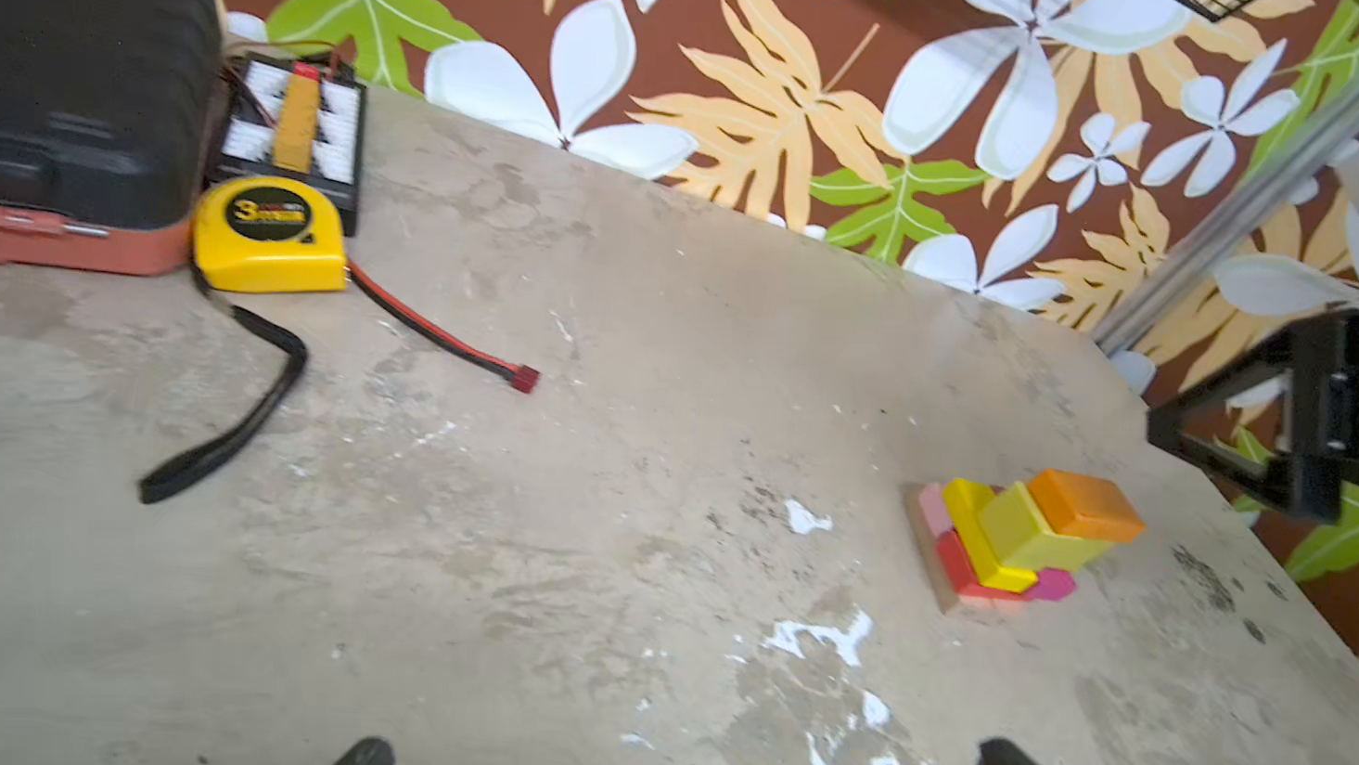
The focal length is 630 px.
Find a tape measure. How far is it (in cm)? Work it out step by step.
Position in the image: (270, 242)
Opposite edges: (269, 176), (269, 291)
Size in the image = 291 − 176 = 115 px
Physical size ≈ 5.5 cm
Depth = focal length × physical size ÷ size in the image = 630 × 5.5 ÷ 115 = 30.1 cm
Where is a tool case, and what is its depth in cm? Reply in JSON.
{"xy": [10, 99], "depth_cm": 22.6}
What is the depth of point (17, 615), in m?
0.183
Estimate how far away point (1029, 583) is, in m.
0.333
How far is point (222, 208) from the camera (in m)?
0.281
